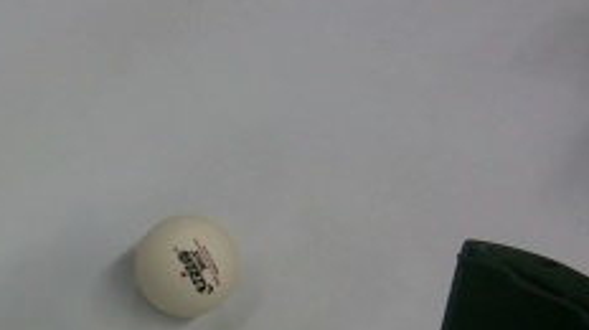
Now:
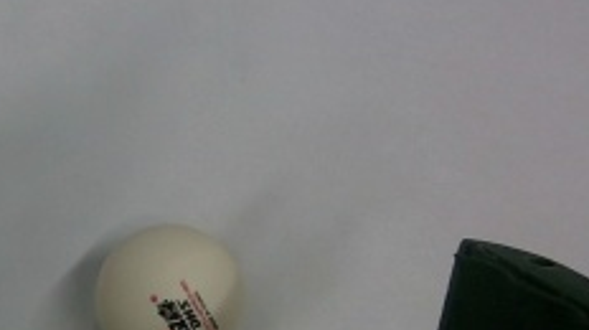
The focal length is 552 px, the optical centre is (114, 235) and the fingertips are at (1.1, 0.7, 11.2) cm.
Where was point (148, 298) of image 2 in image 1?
[171, 249]
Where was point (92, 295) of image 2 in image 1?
[133, 267]
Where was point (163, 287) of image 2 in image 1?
[182, 242]
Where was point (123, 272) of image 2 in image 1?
[153, 239]
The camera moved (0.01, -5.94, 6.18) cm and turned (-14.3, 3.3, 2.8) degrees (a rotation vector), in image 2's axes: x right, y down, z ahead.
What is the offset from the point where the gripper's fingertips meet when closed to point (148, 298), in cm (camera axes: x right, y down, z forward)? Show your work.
In image 1: (171, 249)
Lens distortion: small
With the camera's turn undone = (171, 249) rotated by (14.3, -3.3, -2.8) degrees = (137, 107)
Shift in y = 107 − 298 = -191 px
Pixels from centre = 107 − 235 = -128 px
Depth = (focal length × move down − pixels from centre × move ahead) / shift = (552 × (-5.94) − (-128) × 6.18) / (-191) = (-3278.88 − (-791.04)) / (-191) = -2487.84 / (-191) = 13.0 cm
Right of the camera = (x − centre x) × depth / focal length = (148 − 114) × 13.0 / 552 = 0.8 cm
Down from the camera = (y − centre y) × depth / focal length = (298 − 235) × 13.0 / 552 = 1.5 cm
Offset = (right, down, depth) − fingertips = (0.8, 1.5, 13.0) − (1.1, 0.7, 11.2) = (-0.3, 0.8, 1.8) cm
Is that point where the fingertips would close? maybe
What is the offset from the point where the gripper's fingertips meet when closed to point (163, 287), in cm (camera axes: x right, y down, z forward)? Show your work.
In image 1: (182, 242)
Lens distortion: small
With the camera's turn undone = (182, 242) rotated by (14.3, -3.3, -2.8) degrees = (148, 99)
Shift in y = 99 − 287 = -188 px
Pixels from centre = 99 − 235 = -136 px
Depth = (focal length × move down − pixels from centre × move ahead) / shift = (552 × (-5.94) − (-136) × 6.18) / (-188) = (-3278.88 − (-840.48)) / (-188) = -2438.4 / (-188) = 13.0 cm
Right of the camera = (x − centre x) × depth / focal length = (163 − 114) × 13.0 / 552 = 1.2 cm
Down from the camera = (y − centre y) × depth / focal length = (287 − 235) × 13.0 / 552 = 1.2 cm
Offset = (right, down, depth) − fingertips = (1.2, 1.2, 13.0) − (1.1, 0.7, 11.2) = (0.1, 0.5, 1.8) cm
Is that point where the fingertips would close? maybe
